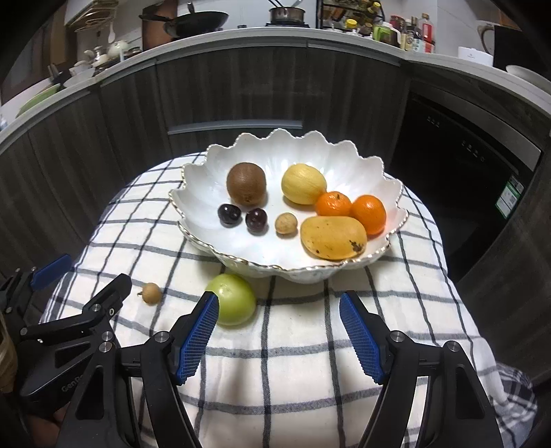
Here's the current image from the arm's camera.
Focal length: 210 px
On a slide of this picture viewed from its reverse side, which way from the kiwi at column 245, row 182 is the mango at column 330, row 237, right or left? left
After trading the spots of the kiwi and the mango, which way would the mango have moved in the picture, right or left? left
